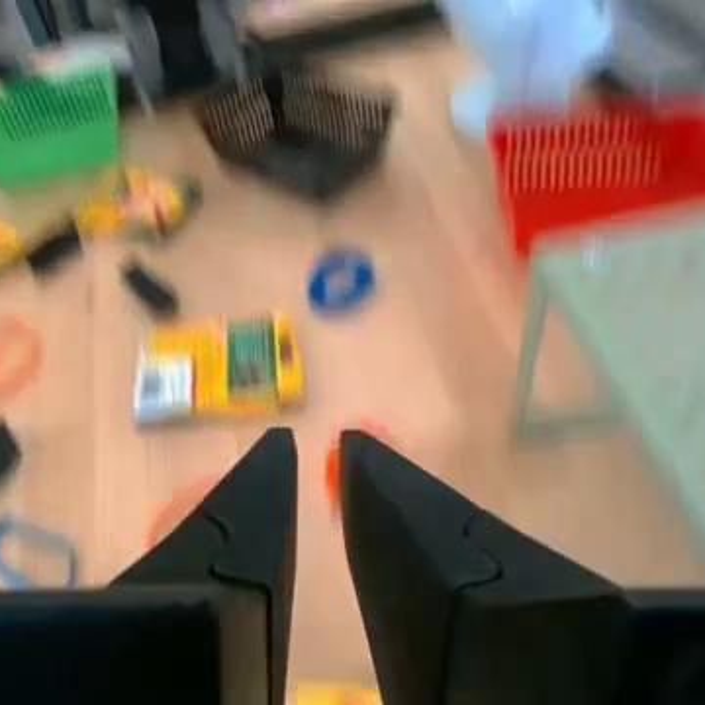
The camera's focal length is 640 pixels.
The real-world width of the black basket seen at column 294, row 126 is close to 17 cm.
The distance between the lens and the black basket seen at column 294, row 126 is 62 cm.
